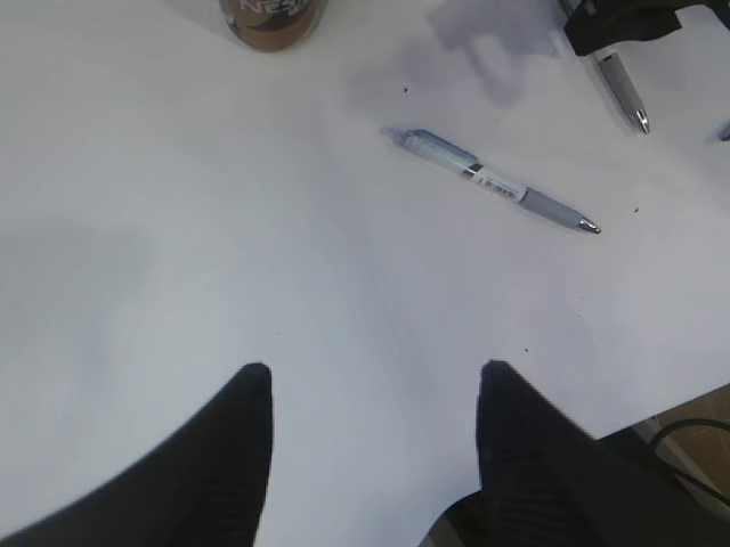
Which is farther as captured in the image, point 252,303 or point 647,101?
point 647,101

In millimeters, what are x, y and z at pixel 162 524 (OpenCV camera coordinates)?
(-23, 31, 65)

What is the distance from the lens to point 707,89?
37.3 cm

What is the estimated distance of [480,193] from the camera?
0.356 meters

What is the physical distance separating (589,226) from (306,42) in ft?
0.692

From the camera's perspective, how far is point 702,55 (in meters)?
0.373

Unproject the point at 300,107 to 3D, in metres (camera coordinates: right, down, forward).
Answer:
(-0.041, -0.092, 0.349)

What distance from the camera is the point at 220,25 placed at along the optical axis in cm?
34.6

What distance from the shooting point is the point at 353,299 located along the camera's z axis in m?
0.346

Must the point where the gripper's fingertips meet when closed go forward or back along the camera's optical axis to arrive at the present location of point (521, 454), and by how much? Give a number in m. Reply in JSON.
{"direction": "back", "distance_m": 0.029}

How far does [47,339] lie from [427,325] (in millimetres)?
225

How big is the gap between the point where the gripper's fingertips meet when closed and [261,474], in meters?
0.027

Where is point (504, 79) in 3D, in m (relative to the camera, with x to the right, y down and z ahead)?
(0.089, -0.113, 0.361)

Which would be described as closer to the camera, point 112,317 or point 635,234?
point 112,317

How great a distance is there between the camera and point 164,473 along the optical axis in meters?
0.078

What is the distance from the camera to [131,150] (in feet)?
1.111

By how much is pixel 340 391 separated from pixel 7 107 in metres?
0.260

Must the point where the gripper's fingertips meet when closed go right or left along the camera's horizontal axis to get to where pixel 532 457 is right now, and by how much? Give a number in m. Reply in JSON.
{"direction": "right", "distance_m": 0.023}

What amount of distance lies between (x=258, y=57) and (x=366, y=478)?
0.875ft

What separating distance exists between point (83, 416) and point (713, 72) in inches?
17.77

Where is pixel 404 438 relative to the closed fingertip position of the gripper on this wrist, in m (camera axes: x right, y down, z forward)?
(0.021, 0.081, 0.226)

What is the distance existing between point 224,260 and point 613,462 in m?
0.289

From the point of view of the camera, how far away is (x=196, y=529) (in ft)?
0.239

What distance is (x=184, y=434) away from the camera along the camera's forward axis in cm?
8.9

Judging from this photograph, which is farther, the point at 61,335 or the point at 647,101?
the point at 647,101
